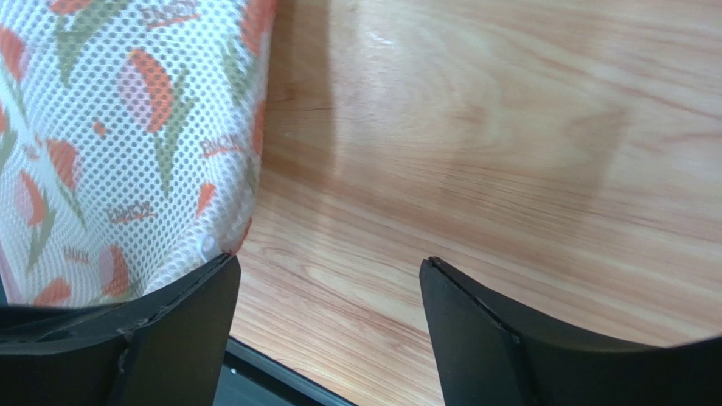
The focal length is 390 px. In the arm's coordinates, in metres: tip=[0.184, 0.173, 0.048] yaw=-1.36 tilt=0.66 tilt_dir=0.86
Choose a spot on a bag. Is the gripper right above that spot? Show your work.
Bag: at (117, 146)
Spot straight below the gripper: (361, 228)
Gap right in the picture ~ -0.083 m
Gap up in the picture ~ 0.041 m
Picture right, in the arm's axes = (cos(yaw), sin(yaw)) = (cos(-1.36), sin(-1.36)) = (0.209, -0.978)
Picture up, in the arm's axes = (-sin(yaw), cos(yaw)) = (0.978, 0.209)
Move = gap right * picture right + gap up * picture up = -0.083 * (0.209, -0.978) + 0.041 * (0.978, 0.209) = (0.023, 0.090) m
Target = tip + move = (0.184, 0.173) + (0.023, 0.090) = (0.207, 0.263) m
Distance to move = sqrt(0.023**2 + 0.090**2) = 0.093 m
Lined up (within 0.02 m)? 0.093 >= 0.02, so no
